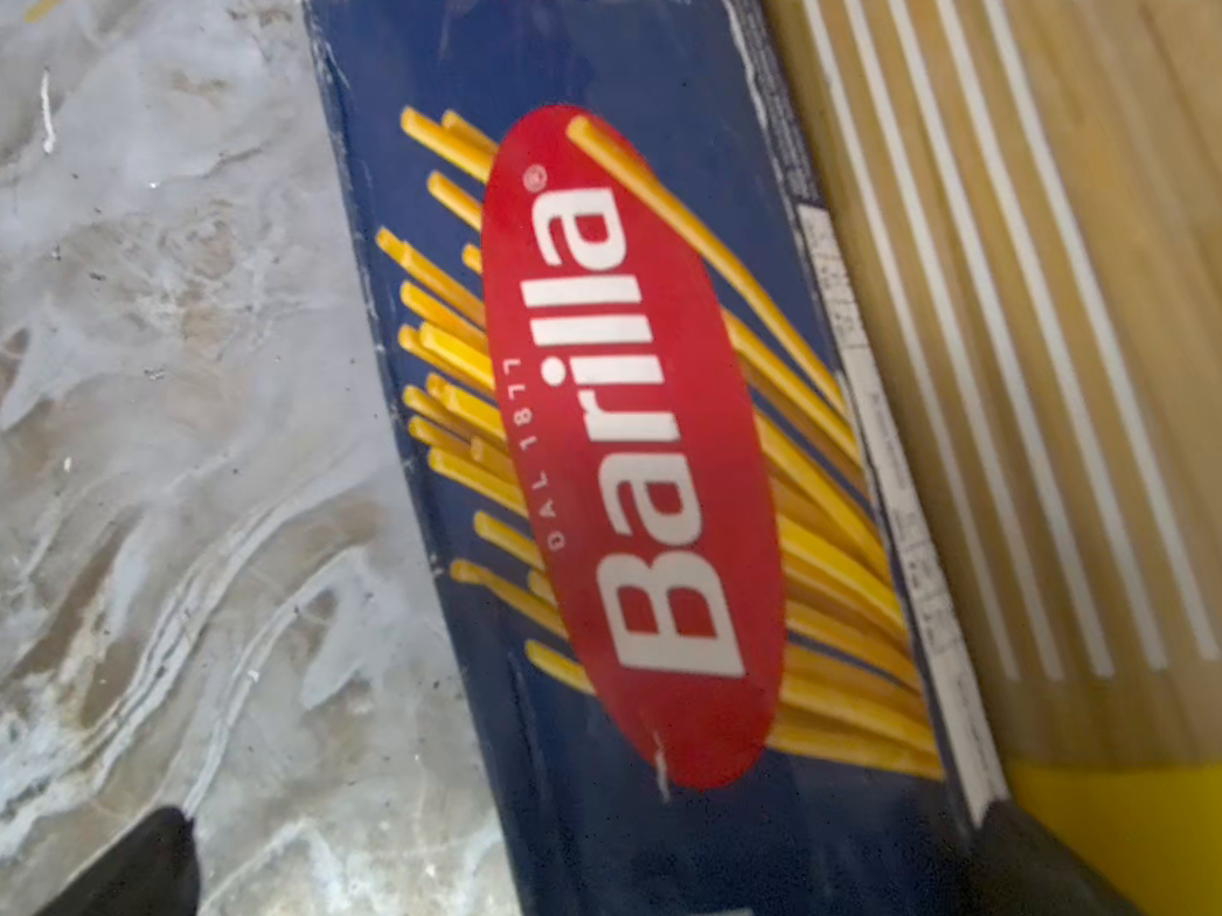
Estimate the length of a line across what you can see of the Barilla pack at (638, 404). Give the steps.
Actual span ≈ 6.8 cm
Endpoints: (406, 466), (865, 345)
Span in the image = √((865 - 406)² + (466 - 345)²) = 475 px
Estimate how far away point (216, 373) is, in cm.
16.5
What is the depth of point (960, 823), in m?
0.09
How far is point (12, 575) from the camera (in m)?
0.17
